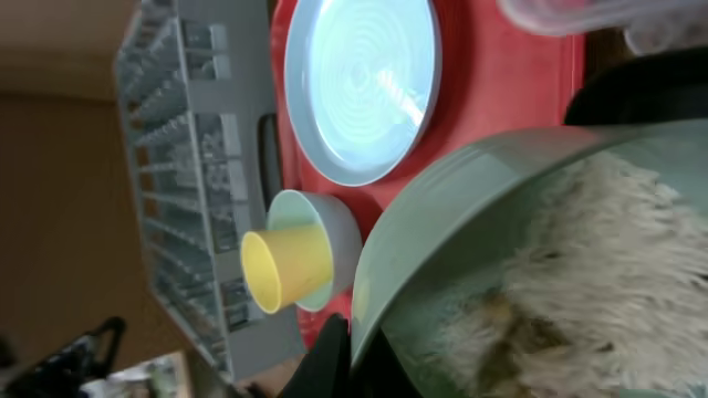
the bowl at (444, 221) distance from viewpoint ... 0.08 m.
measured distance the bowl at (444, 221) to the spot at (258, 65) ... 0.39 m.
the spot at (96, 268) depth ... 0.83 m.
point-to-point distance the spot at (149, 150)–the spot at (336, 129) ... 0.59 m.
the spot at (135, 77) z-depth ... 0.64 m.
